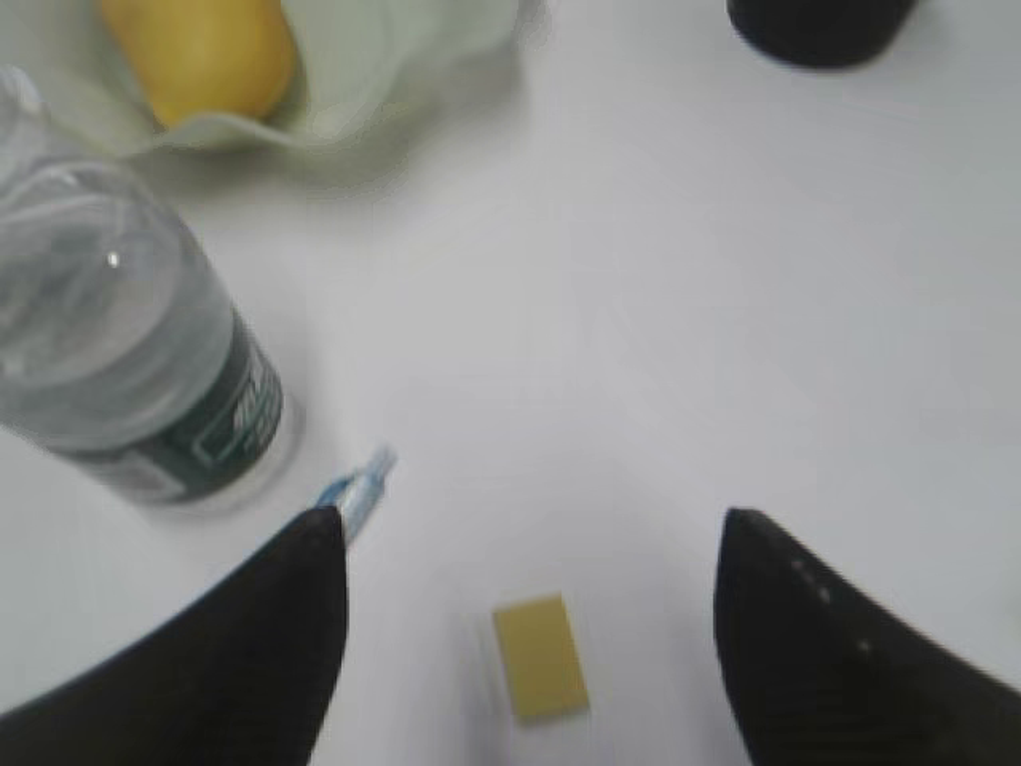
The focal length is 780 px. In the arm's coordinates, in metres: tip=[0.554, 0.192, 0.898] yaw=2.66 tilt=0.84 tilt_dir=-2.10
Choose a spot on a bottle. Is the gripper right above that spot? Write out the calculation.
Bottle: at (136, 375)
Spot straight below the gripper: (495, 651)
Error right in the image: about -0.081 m
Error up in the image: about 0.046 m
Image right, in the arm's axes = (cos(yaw), sin(yaw)) = (cos(2.66), sin(2.66)) = (-0.886, 0.463)
Image up, in the arm's axes = (-sin(yaw), cos(yaw)) = (-0.463, -0.886)
Move = error right * image right + error up * image up = -0.081 * (-0.886, 0.463) + 0.046 * (-0.463, -0.886) = (0.050, -0.078) m
Goal = tip + move = (0.554, 0.192) + (0.050, -0.078) = (0.604, 0.114) m
Length of the move = sqrt(0.050^2 + (-0.078)^2) = 0.093 m
Lined up (within 0.02 m)? 0.093 >= 0.02, so no
